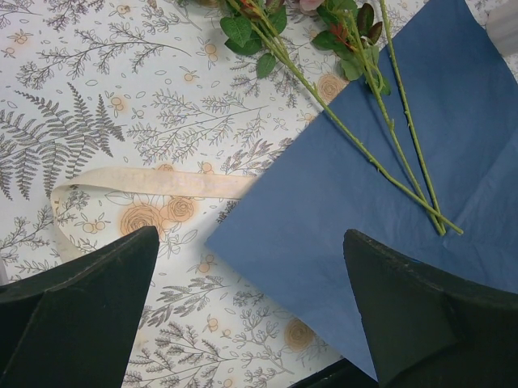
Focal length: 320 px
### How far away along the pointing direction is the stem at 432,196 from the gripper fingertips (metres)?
around 0.210 m

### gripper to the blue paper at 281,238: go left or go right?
right

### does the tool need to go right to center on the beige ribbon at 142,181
no

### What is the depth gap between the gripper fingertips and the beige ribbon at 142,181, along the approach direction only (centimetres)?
around 13.1 cm

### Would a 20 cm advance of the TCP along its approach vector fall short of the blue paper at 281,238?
no

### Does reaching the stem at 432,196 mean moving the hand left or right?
right

